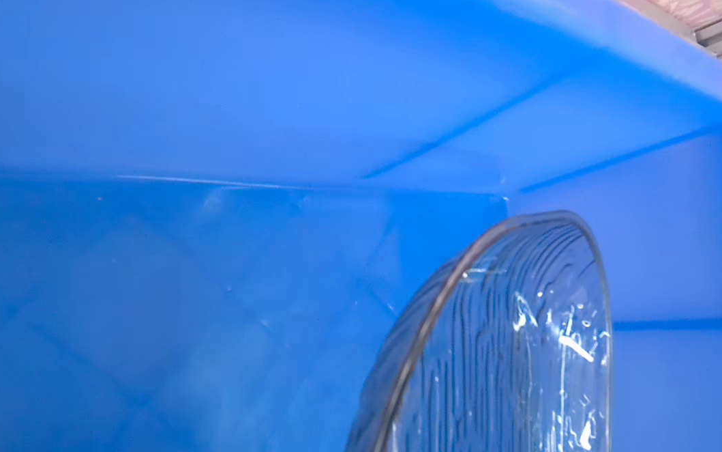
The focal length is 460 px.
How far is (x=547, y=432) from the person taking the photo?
169 millimetres

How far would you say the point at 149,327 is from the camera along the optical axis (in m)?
0.12

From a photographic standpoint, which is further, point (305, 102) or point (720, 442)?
point (720, 442)

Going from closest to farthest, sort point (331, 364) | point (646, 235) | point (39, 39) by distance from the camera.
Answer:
point (39, 39) < point (331, 364) < point (646, 235)

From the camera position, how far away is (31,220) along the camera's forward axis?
0.351ft

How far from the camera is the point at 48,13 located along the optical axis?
61 millimetres

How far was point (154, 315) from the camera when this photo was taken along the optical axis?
4.72 inches

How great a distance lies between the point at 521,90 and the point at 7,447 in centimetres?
13.8

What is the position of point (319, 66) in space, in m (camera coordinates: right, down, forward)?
(-0.008, -0.027, 0.086)

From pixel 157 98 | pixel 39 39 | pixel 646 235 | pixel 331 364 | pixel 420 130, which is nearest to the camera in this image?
pixel 39 39

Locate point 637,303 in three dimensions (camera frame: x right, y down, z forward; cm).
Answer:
(10.6, 2.8, 17.9)

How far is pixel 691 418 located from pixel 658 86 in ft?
0.37

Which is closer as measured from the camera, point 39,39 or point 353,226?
point 39,39

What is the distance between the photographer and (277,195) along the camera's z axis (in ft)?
0.49

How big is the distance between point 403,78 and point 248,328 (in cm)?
8.1

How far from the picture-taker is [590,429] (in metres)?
0.18

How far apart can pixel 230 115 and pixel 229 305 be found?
0.06m

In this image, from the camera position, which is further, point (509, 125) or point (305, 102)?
point (509, 125)

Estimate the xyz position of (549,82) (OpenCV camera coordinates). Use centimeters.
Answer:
(4.4, -3.1, 10.9)

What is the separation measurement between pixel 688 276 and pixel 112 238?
18.8 cm

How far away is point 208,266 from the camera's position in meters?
0.13

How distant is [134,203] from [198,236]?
1.9cm

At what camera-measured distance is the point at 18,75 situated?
72 millimetres
